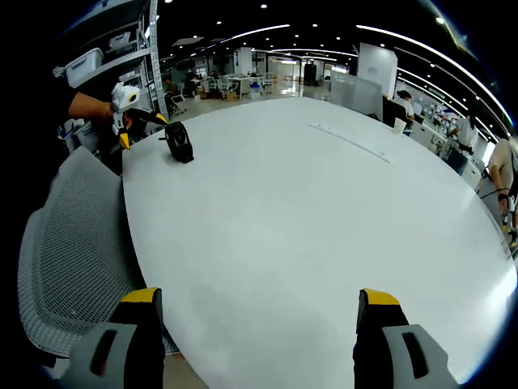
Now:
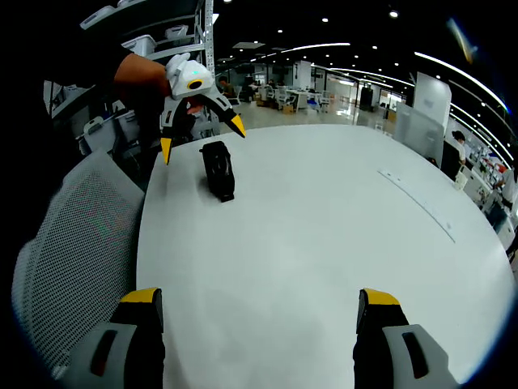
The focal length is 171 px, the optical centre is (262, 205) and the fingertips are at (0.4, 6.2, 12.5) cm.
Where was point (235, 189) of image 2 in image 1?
[194, 154]
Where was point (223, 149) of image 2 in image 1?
[181, 126]
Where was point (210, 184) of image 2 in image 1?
[174, 153]
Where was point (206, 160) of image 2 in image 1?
[169, 134]
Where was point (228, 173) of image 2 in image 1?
[187, 142]
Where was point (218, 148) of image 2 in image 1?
[177, 125]
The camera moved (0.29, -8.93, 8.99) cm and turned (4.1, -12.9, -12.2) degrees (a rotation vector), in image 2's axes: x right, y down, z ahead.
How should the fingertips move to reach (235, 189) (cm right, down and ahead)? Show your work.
Match in image 1: (194, 154)
Lens distortion: too large to triangulate
Depth by eye ≈ 30.7 cm
Right of the camera ≈ -4.7 cm
Down from the camera ≈ -2.8 cm
From the fingertips = (right, down, depth) - fingertips = (-4.7, -2.8, 30.7) - (0.4, 6.2, 12.5) = (-5.1, -9.0, 18.2) cm
Is that point where the fingertips would close? no
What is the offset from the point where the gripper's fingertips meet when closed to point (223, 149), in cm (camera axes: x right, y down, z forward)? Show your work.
Match in image 1: (181, 126)
Lens distortion: too large to triangulate
Depth by eye ≈ 30.1 cm
Right of the camera ≈ -7.1 cm
Down from the camera ≈ -10.4 cm
From the fingertips = (right, down, depth) - fingertips = (-7.1, -10.4, 30.1) - (0.4, 6.2, 12.5) = (-7.5, -16.6, 17.6) cm
Is that point where the fingertips would close? no
